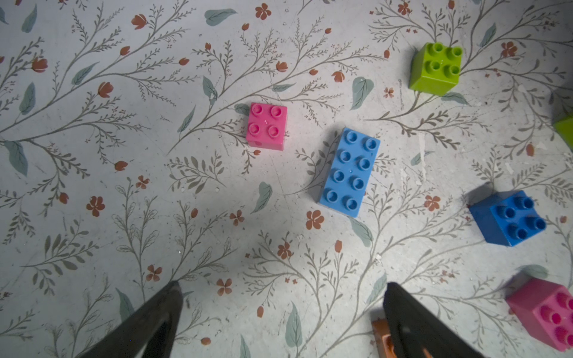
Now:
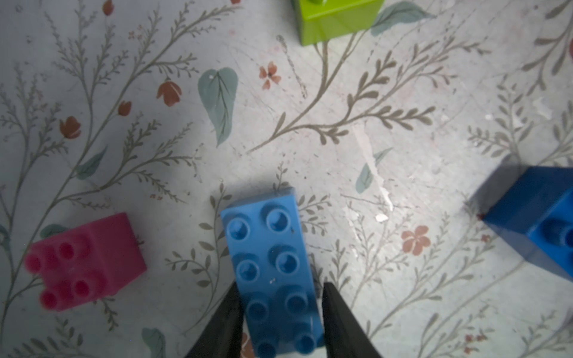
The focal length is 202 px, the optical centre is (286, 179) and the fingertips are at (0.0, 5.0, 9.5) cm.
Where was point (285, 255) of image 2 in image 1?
[365, 159]
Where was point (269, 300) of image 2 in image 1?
[345, 176]
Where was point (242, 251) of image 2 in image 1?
[345, 149]
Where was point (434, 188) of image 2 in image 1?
[449, 180]
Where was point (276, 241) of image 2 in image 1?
[363, 154]
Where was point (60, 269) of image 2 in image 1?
[268, 118]
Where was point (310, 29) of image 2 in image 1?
[418, 82]
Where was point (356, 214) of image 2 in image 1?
[406, 175]
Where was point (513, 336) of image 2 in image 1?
[469, 282]
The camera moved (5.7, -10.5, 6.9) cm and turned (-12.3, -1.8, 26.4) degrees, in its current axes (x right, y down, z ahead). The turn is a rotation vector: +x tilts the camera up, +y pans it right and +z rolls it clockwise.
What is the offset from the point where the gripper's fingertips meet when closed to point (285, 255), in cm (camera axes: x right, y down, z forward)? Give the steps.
In image 1: (365, 159)
Lens distortion: small
Corrected for the turn = (365, 159) rotated by (12.3, 1.8, -26.4) degrees = (349, 76)
Disparity in y = 76 − 255 = -179 px
Pixels from centre = 76 − 179 = -103 px
Depth = (focal length × move down − pixels from centre × move ahead) ÷ disparity = (202 × (-10.5) − (-103) × 6.9) ÷ (-179) = (-2121 − (-710.7)) ÷ (-179) = -1410.3 ÷ (-179) = 7.9 cm
Right of the camera ≈ -0.1 cm
Down from the camera ≈ 2.8 cm
Offset = (right, down, depth) − fingertips = (-0.1, 2.8, 7.9) − (0.0, 5.0, 9.5) = (-0.1, -2.2, -1.6) cm
Between the fingers? no
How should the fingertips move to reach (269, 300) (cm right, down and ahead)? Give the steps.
In image 1: (345, 176)
Lens distortion: small
Corrected for the turn = (345, 176) rotated by (12.3, 1.8, -26.4) degrees = (336, 104)
Disparity in y = 104 − 300 = -196 px
Pixels from centre = 104 − 179 = -75 px
Depth = (focal length × move down − pixels from centre × move ahead) ÷ disparity = (202 × (-10.5) − (-75) × 6.9) ÷ (-196) = (-2121 − (-517.5)) ÷ (-196) = -1603.5 ÷ (-196) = 8.2 cm
Right of the camera ≈ -0.7 cm
Down from the camera ≈ 4.6 cm
Offset = (right, down, depth) − fingertips = (-0.7, 4.6, 8.2) − (0.0, 5.0, 9.5) = (-0.7, -0.4, -1.3) cm
Between the fingers? maybe
